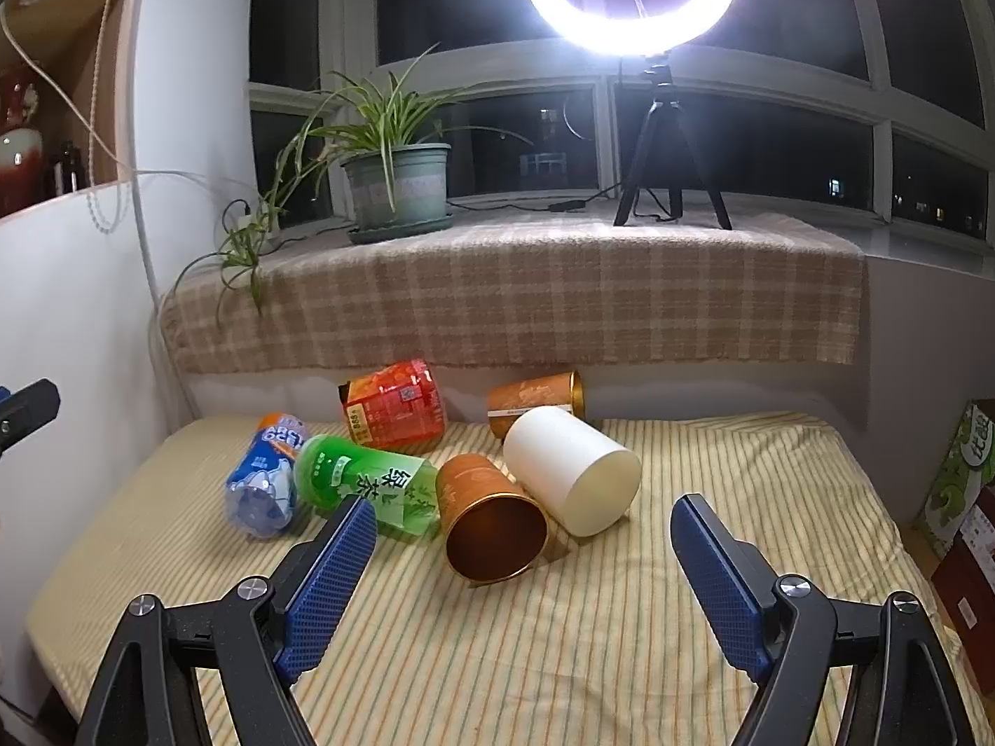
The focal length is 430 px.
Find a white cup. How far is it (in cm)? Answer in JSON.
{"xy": [576, 471], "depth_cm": 27.8}
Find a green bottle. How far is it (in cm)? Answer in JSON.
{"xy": [335, 468], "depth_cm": 31.1}
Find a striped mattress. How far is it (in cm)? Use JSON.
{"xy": [576, 686], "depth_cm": 19.8}
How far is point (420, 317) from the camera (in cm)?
43.4
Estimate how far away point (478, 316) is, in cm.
42.4
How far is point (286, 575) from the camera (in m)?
0.075
